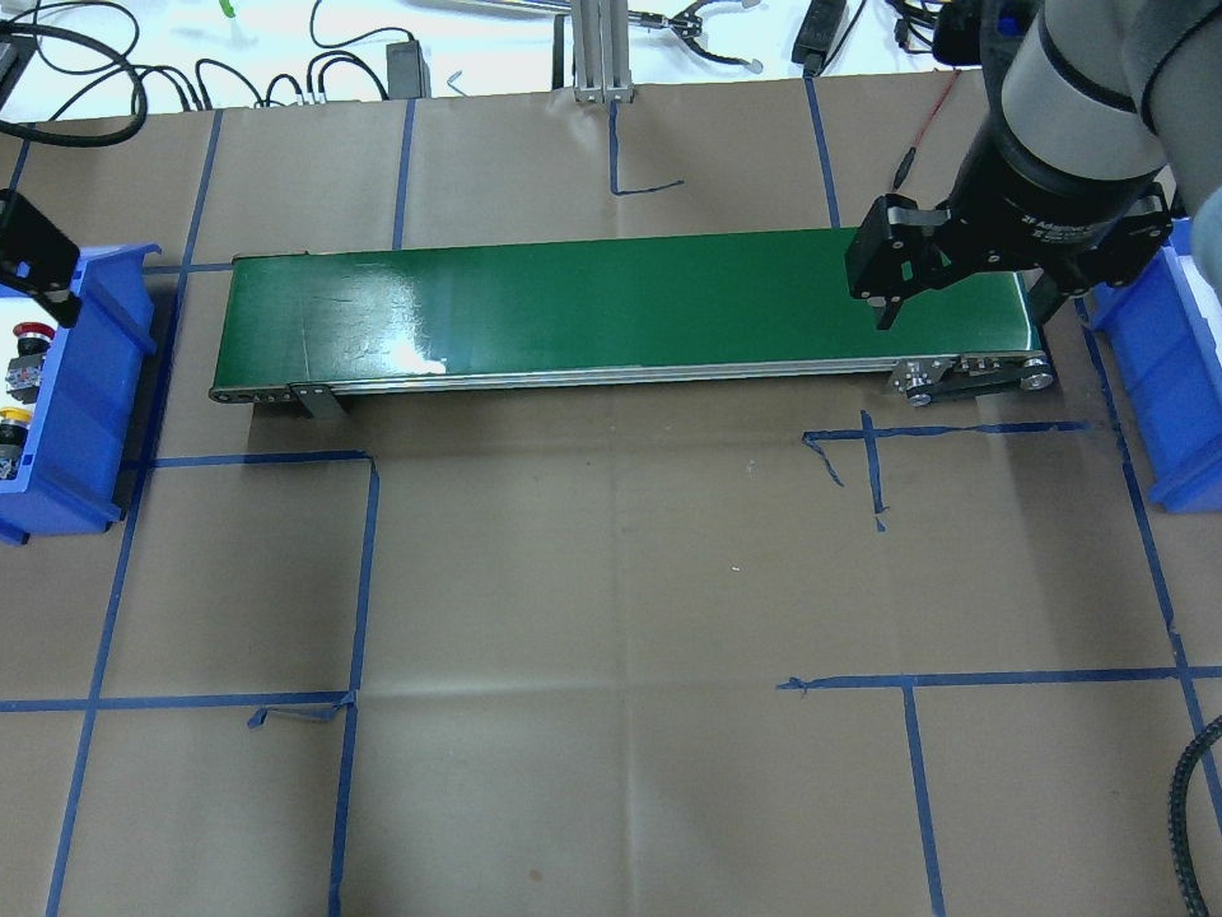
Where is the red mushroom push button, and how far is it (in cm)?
(33, 339), 90.0 cm
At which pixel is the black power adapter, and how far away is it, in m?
(409, 78), 1.200 m
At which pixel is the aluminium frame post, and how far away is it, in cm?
(600, 28), 97.4 cm
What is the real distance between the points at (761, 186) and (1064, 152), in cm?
68.0
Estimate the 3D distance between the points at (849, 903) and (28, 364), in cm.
90.9
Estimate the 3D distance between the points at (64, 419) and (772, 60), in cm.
95.4
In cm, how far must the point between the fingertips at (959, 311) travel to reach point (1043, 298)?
4.6
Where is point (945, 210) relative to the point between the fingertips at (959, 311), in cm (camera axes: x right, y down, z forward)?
-4.2, -3.7, -8.7
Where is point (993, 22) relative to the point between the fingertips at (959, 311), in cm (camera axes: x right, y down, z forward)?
-4.0, -10.7, -13.8
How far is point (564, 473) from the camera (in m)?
0.87
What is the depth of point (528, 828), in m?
0.74
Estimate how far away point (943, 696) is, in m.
0.77
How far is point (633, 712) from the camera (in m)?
0.78
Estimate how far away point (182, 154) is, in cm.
108.7
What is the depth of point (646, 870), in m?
0.72
